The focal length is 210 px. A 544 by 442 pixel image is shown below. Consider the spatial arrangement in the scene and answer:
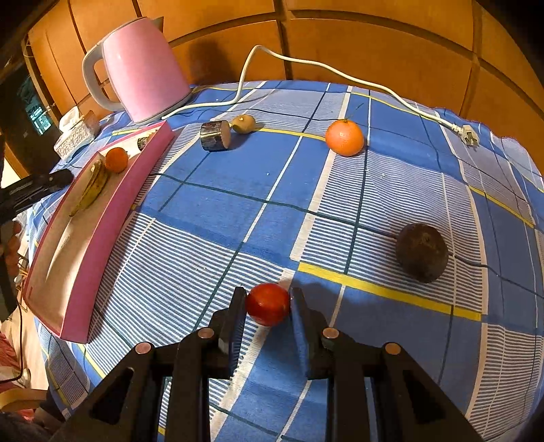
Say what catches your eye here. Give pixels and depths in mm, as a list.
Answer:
- cut cylinder (216, 135): 199 mm
- tabletop (210, 210): 177 mm
- dark round fruit (421, 253): 110 mm
- brown fruit (244, 123): 221 mm
- orange fruit (344, 138): 178 mm
- red fruit (268, 304): 109 mm

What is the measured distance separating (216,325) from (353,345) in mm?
57

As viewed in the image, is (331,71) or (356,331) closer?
(356,331)

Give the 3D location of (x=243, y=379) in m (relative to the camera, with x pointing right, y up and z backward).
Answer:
(-0.014, -0.084, -0.103)

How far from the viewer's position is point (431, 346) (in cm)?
9.2

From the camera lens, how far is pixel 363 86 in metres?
0.273

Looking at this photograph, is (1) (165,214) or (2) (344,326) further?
(1) (165,214)

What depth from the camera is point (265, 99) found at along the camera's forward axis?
286 mm

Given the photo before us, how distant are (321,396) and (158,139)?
312 millimetres

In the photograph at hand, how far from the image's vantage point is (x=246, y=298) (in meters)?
0.114

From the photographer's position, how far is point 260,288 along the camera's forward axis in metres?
0.115

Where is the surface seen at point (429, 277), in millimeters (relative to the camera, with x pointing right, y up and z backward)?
(107, -26, -106)

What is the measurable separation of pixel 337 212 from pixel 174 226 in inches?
5.44

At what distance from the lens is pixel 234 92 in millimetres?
329

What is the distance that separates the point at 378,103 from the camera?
247mm

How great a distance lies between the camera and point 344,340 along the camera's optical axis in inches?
2.80

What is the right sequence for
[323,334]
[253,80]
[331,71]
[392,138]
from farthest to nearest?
[253,80], [331,71], [392,138], [323,334]

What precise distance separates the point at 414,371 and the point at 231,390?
3.92 inches
